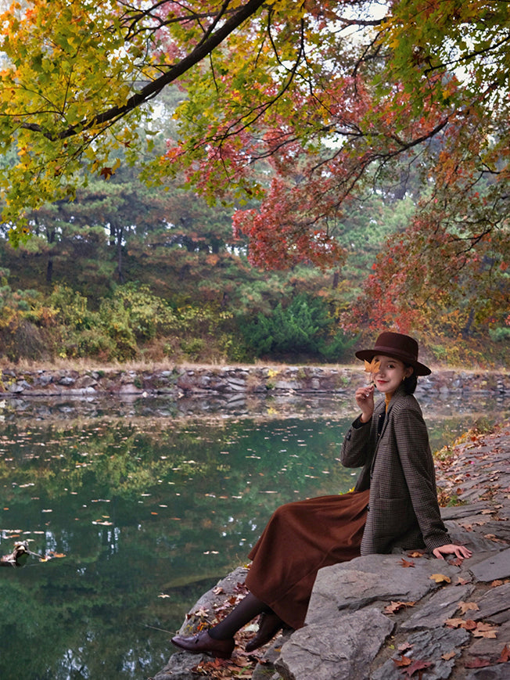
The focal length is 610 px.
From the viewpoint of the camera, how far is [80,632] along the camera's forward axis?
4172 millimetres

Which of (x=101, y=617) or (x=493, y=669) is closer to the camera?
(x=493, y=669)

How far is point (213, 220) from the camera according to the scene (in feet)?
73.2

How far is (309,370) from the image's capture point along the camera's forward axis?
19.9m

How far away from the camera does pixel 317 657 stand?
7.75ft

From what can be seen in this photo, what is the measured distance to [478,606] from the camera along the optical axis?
99.0 inches

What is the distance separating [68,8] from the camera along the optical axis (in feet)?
11.5

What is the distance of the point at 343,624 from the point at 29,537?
165 inches

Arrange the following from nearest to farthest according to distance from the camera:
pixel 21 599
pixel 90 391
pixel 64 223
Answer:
pixel 21 599, pixel 90 391, pixel 64 223

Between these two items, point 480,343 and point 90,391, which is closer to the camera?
point 90,391

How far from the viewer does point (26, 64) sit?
3602 millimetres

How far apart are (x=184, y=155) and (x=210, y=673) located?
150 inches

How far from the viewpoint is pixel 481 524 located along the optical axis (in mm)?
3750

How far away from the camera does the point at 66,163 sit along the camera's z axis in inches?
157

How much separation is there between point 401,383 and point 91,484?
5742mm

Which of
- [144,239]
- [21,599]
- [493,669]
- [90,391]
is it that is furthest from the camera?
[144,239]

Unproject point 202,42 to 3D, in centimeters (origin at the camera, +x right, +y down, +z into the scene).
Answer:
(-32, -183, 378)

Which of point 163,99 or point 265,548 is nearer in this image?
point 265,548

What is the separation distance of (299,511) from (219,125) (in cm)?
357

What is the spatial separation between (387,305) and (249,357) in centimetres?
1264

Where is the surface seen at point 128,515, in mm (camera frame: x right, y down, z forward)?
(-1378, 1911, 6695)

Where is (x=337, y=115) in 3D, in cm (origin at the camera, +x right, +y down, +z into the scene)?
(106, -289, 791)

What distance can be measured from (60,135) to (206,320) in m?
18.9
